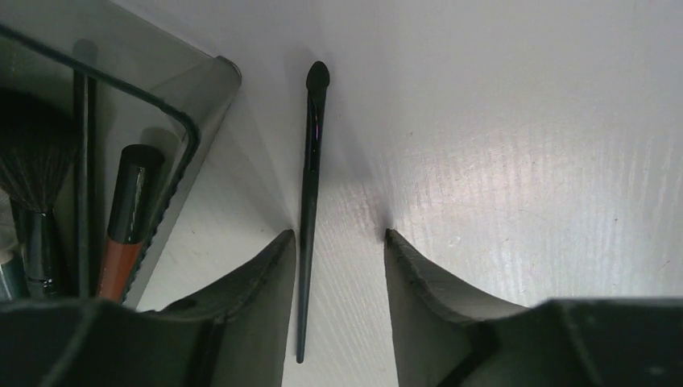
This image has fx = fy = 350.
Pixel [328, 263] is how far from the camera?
roughly 15.9cm
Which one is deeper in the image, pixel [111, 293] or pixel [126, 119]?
pixel [111, 293]
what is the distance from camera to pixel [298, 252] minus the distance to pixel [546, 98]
roughly 3.6cm
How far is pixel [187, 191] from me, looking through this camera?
roughly 13.5cm
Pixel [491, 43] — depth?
roughly 10.8cm
